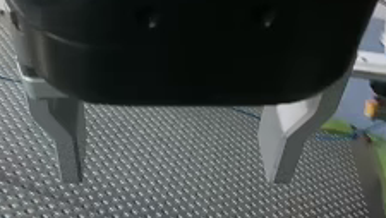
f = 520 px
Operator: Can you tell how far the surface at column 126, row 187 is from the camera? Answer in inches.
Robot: 27.2 in.
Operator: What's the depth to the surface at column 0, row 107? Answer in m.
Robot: 0.758 m or so.
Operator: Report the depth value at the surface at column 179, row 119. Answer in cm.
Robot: Somewhere near 89.7 cm.
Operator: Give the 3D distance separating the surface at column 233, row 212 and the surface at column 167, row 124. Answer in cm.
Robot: ~21.1 cm
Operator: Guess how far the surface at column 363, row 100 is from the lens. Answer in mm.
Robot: It's 1155 mm away.
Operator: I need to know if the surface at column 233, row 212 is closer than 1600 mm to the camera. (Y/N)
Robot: Y
